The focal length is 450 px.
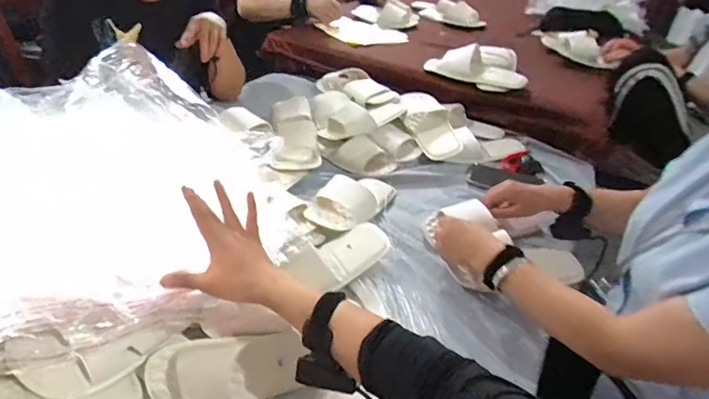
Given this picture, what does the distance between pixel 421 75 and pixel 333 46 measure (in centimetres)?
30.6

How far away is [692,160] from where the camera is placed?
2.032ft

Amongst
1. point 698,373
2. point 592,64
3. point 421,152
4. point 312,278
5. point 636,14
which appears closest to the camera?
point 698,373

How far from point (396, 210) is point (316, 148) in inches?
8.77

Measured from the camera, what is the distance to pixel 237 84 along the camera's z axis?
1.18 metres

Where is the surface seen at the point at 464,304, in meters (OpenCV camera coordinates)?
(0.170, 0.163, 0.705)

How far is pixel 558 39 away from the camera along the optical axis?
1.19 metres

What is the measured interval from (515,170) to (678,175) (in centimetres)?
36.2

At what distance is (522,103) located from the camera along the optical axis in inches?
41.40

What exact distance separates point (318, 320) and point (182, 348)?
0.616 feet

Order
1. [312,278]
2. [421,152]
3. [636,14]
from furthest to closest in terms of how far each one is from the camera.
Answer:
1. [636,14]
2. [421,152]
3. [312,278]

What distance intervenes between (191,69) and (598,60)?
1.05 m

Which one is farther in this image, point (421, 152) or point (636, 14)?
point (636, 14)

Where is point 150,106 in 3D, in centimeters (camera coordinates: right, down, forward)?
(-30.9, -14.1, 67.2)

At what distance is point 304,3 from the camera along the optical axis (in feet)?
4.41

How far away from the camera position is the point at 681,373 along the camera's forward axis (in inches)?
20.21

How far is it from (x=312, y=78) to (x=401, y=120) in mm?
348

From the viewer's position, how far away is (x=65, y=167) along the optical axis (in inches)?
23.55

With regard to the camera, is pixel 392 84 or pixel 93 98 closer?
pixel 93 98

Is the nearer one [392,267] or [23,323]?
[23,323]

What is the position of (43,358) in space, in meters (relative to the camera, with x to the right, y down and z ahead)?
(-0.289, 0.148, 0.408)

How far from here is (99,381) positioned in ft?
1.64

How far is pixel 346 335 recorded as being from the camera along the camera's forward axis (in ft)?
1.46
